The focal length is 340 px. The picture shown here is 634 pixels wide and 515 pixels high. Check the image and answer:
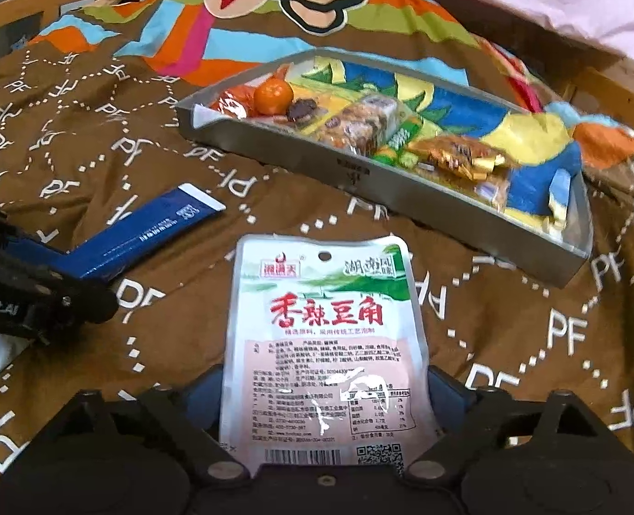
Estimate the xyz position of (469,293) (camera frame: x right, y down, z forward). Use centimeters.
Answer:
(9.0, 2.0, 18.8)

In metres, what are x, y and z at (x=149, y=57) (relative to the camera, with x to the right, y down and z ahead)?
(-0.248, -0.303, 0.406)

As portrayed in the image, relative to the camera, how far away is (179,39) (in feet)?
1.421

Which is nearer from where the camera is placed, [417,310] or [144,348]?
[144,348]

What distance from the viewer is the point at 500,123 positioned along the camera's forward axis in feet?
1.145

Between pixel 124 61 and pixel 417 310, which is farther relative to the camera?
pixel 124 61

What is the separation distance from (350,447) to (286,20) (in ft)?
1.864

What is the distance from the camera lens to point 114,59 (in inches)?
13.13

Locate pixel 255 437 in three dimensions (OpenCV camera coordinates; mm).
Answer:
(-24, 68, 117)

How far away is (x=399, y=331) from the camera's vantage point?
0.161 m

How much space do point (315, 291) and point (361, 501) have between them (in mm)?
131

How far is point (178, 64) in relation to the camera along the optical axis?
424mm

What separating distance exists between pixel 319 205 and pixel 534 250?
0.141m

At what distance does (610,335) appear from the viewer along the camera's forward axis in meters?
0.155

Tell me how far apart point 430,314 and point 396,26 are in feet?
1.646

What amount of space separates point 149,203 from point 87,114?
0.652ft

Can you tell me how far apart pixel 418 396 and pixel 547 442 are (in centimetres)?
8.8

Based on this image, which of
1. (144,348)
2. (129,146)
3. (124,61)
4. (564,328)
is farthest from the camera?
(124,61)

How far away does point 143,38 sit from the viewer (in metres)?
0.401

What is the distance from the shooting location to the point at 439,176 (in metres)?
0.227

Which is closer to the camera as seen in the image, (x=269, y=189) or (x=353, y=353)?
(x=353, y=353)

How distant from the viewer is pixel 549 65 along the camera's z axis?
57.9cm

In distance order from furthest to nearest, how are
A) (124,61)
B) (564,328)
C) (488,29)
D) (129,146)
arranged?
(488,29) → (124,61) → (129,146) → (564,328)
